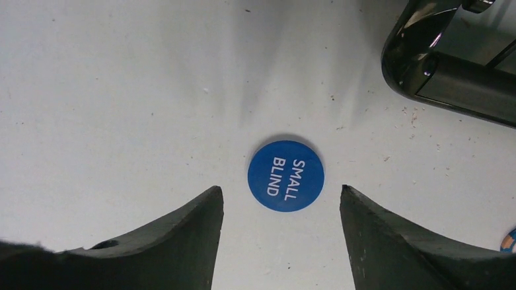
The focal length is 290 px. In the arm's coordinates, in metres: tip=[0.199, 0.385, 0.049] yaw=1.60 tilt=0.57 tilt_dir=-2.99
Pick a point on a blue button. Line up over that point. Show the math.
Blue button: pixel (287, 173)
Going straight down, the gripper lands at: (285, 169)
Offset right in the picture ≈ 0.001 m
Offset up in the picture ≈ -0.002 m
Picture right, in the arm's axes = (cos(yaw), sin(yaw)) = (cos(1.60), sin(1.60)) = (-0.029, 1.000)
Picture up, in the arm's axes = (-sin(yaw), cos(yaw)) = (-1.000, -0.029)
Move = offset right × picture right + offset up × picture up = 0.001 × (-0.029, 1.000) + (-0.002) × (-1.000, -0.029) = (0.002, 0.001) m
Target = tip + move = (0.199, 0.385) + (0.002, 0.001) = (0.201, 0.386) m
Distance to move = √(0.002² + 0.001²) = 0.002 m
Lined up already (within 0.02 m)? 0.002 < 0.02, so yes
